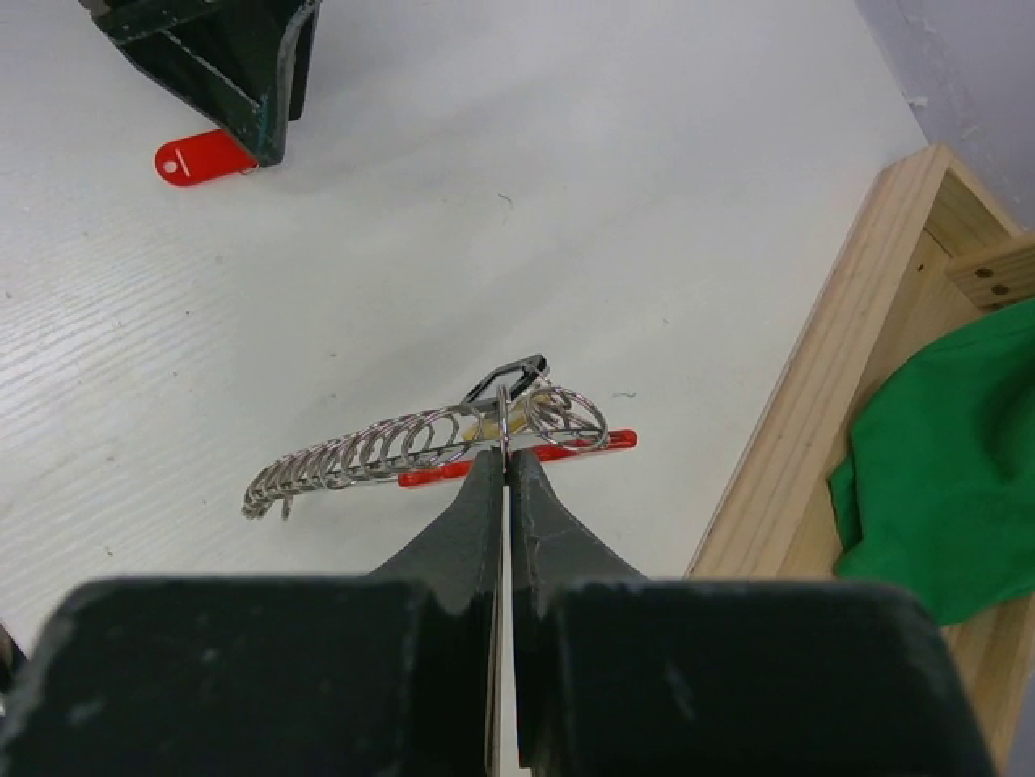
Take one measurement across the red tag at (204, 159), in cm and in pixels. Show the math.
Actual size ≈ 2.2 cm
Edges: (198, 134), (209, 178)
Apparent size = sqrt((209 - 198)^2 + (178 - 134)^2) = 45 px
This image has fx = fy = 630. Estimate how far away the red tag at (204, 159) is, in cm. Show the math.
Distance = focal length * actual size / apparent size = 630 * 2.2 / 45 = 30.8 cm
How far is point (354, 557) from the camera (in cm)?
30.7
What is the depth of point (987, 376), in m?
0.39
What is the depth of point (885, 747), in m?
0.03
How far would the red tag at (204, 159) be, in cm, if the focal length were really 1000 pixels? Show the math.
Distance = focal length * actual size / apparent size = 1000 * 2.2 / 45 = 48.9 cm
